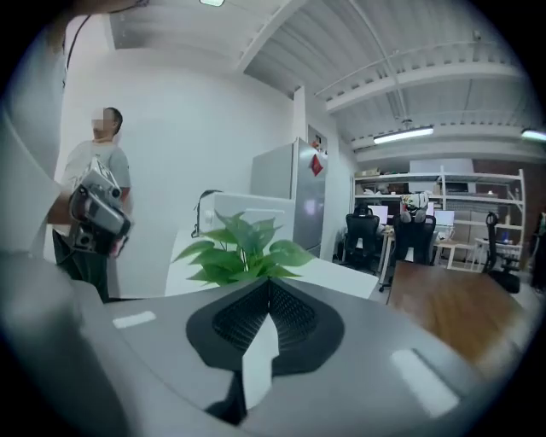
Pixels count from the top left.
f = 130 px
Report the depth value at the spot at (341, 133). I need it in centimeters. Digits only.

255.1

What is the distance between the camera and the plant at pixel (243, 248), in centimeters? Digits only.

18.8

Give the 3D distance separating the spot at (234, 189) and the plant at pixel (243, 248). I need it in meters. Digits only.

1.127

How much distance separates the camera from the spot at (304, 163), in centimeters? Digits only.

92.2

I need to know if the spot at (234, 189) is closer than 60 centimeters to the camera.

nope

